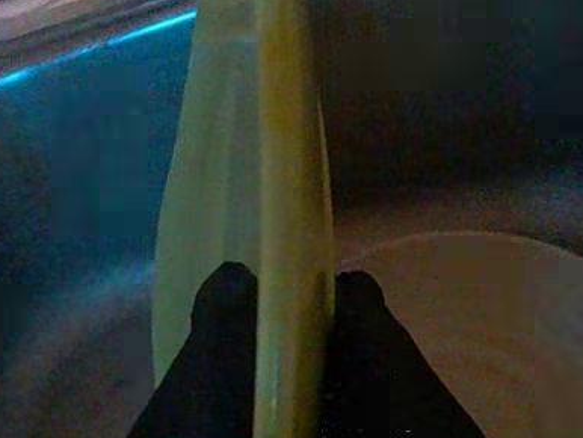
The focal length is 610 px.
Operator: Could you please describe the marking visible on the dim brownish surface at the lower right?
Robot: A faint curved line
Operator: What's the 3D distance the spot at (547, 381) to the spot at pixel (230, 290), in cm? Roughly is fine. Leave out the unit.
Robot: 24
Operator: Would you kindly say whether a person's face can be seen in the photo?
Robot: No, there is no face in view.
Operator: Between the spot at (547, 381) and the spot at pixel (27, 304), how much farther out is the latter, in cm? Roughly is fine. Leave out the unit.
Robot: 7
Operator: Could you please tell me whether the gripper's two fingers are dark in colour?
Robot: Yes, both of the gripper's fingers are black.
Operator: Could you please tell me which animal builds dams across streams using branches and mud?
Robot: The beaver
